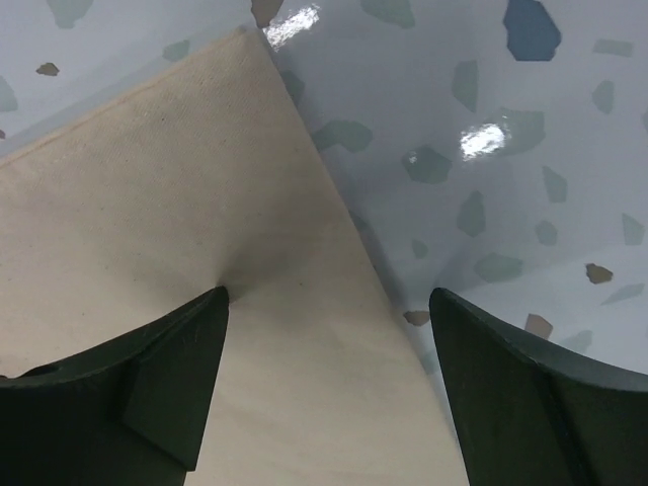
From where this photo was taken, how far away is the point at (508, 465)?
around 8.4cm

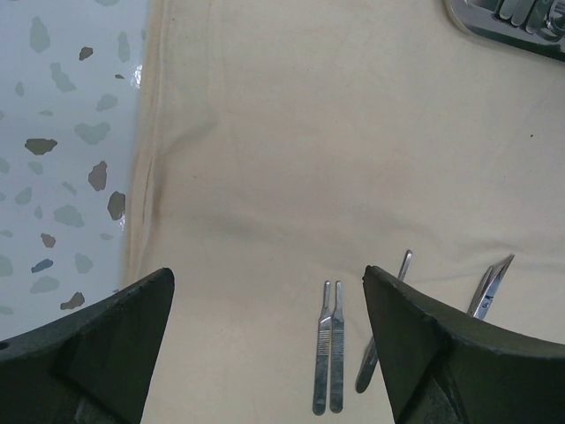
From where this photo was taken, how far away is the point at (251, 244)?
around 25.7cm

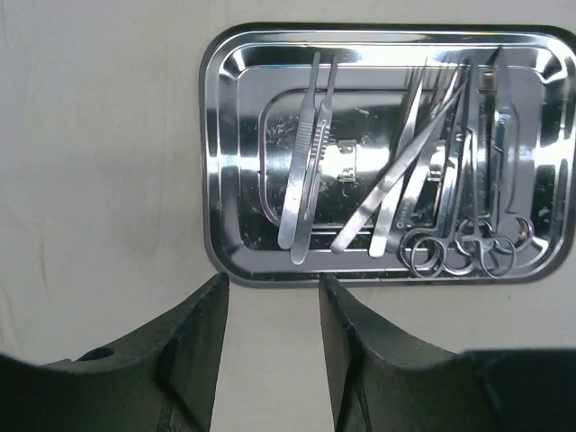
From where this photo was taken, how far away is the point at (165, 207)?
around 23.3cm

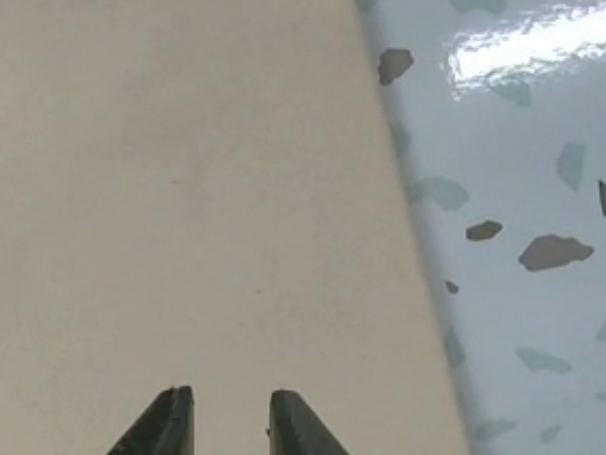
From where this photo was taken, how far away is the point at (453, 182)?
around 25.6cm

